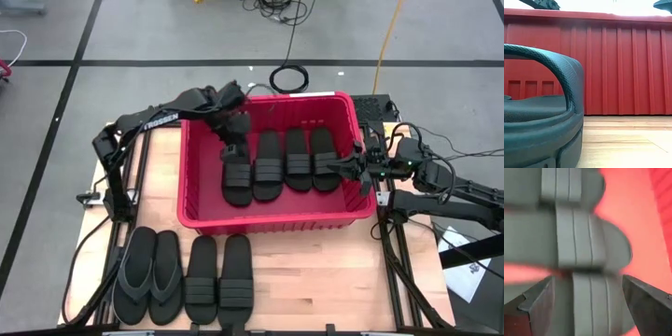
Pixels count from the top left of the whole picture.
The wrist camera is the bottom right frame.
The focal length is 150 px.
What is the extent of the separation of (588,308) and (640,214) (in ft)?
0.76

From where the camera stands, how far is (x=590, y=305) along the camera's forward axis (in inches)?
8.23

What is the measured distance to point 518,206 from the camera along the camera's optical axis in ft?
0.80

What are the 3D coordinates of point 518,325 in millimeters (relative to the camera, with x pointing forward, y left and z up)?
(49, 23, -25)

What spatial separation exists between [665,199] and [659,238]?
84 mm

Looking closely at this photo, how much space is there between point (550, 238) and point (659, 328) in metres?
0.21

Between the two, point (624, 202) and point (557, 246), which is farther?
point (624, 202)

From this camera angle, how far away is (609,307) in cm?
22.0

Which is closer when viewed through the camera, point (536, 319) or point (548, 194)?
point (536, 319)

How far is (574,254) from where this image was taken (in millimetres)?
220

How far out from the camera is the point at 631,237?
0.32m

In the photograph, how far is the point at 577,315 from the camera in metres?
0.20

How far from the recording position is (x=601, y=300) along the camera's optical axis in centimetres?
21.7

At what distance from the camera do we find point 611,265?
26.6 cm

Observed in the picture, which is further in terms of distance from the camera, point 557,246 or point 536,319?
point 557,246

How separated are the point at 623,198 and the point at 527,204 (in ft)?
0.66

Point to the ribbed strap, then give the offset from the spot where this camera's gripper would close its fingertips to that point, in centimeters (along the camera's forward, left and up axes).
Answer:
[585, 261], offset (11.6, 0.4, 0.5)

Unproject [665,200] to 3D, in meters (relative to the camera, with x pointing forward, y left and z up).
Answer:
(0.335, -0.164, 0.108)
